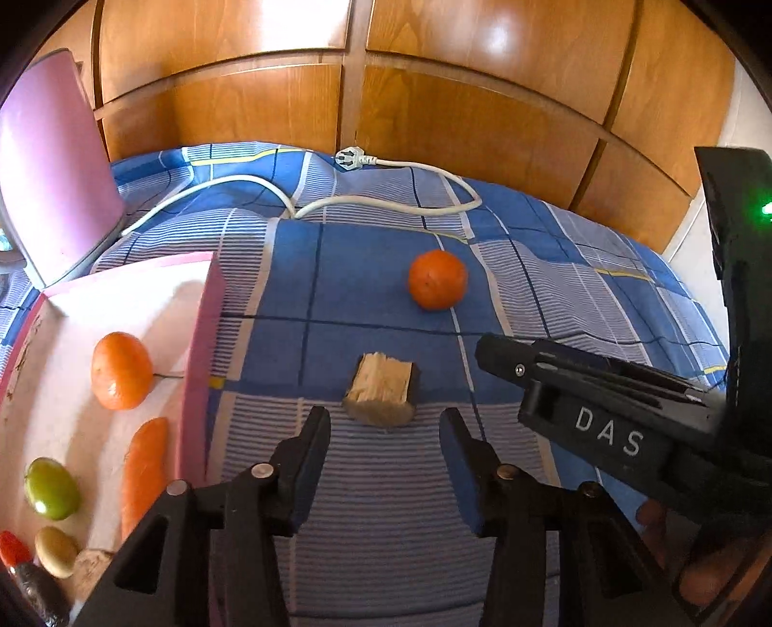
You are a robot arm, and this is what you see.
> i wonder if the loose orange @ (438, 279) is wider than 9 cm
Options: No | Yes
No
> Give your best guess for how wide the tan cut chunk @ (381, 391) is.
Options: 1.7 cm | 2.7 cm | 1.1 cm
2.7 cm
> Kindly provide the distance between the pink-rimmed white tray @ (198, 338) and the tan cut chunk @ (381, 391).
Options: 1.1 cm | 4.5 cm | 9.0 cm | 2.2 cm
9.0 cm
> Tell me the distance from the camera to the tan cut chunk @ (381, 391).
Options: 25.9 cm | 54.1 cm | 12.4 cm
12.4 cm
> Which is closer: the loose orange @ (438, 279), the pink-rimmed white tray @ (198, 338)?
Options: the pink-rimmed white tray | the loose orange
the pink-rimmed white tray
